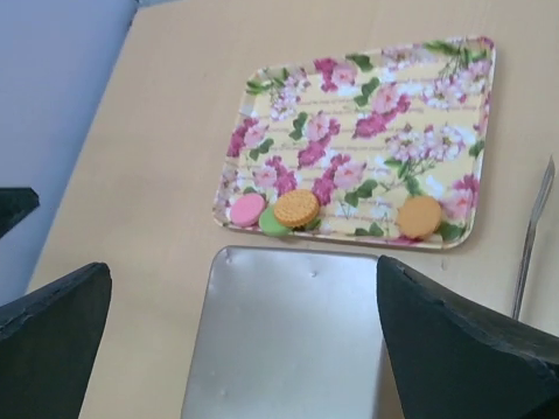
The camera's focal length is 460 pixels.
Okay, how far behind the orange cookie at column 419, row 216 does the pink cookie at column 246, row 209 sit?
(1) 7.7 cm (2) 23.7 cm (3) 16.3 cm (4) 11.2 cm
Answer: 4
Okay, how far behind the spot at pixel column 547, row 98 does the spot at pixel column 196, row 225 sit?
(1) 9.3 cm (2) 17.9 cm
Answer: 2
Okay, how far behind the spot at pixel column 315, row 290 does the spot at pixel column 433, row 71 sit?
(1) 1.0 cm (2) 2.1 cm (3) 4.2 cm (4) 8.5 cm
Answer: 4
Okay, how far behind the spot at pixel column 444, row 319 does the spot at pixel column 238, row 336 sit?
(1) 45.9 cm (2) 31.4 cm (3) 67.2 cm
Answer: 2
please estimate depth for the spot at pixel column 467, row 60
(1) 45.3 cm (2) 21.2 cm
Answer: 1
What is the distance between the orange cookie at column 419, row 216 and the pink cookie at column 246, row 209, measured point to point?
(1) 9.2 cm (2) 41.3 cm (3) 19.5 cm (4) 87.3 cm
Answer: 3
Checking: how far is the spot at pixel column 238, row 336 from the spot at pixel column 467, row 60?
(1) 34.0 cm (2) 61.7 cm
Answer: 1
